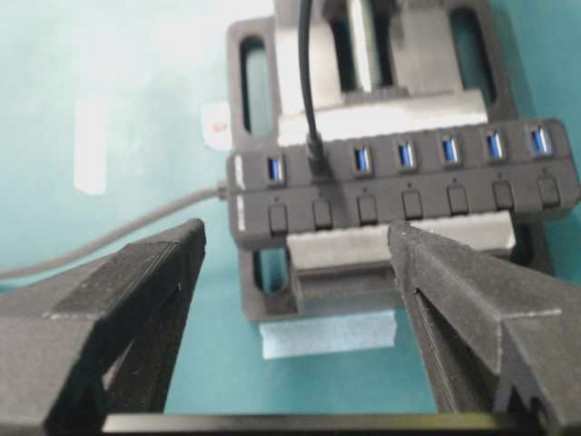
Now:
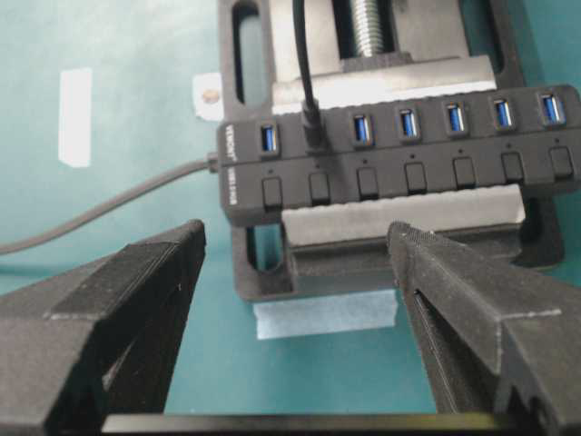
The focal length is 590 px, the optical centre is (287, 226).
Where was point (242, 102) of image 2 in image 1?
[249, 132]
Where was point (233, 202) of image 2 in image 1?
[241, 228]
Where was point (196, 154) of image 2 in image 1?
[206, 182]
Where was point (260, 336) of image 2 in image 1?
[265, 355]
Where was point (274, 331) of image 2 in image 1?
[279, 351]
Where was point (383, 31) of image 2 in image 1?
[382, 67]
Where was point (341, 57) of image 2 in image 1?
[342, 92]
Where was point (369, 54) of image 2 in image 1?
[368, 89]
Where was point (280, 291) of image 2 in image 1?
[285, 312]
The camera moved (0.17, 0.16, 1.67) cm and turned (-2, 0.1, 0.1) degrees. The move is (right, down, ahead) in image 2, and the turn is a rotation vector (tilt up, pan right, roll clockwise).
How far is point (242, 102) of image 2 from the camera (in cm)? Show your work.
Same point in image 1: (249, 132)
Lens distortion: small
Corrected for the turn = (249, 132) rotated by (2, -0.1, -0.1) degrees = (248, 111)
Shift in y = 111 − 102 = 9 px, too small to triangulate
Estimated depth ≈ 32.9 cm
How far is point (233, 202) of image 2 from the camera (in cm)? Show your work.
Same point in image 1: (241, 228)
Lens distortion: small
Corrected for the turn = (241, 228) rotated by (2, -0.1, -0.1) degrees = (240, 207)
Shift in x = 240 − 233 = 7 px, too small to triangulate
Estimated depth ≈ 25.6 cm
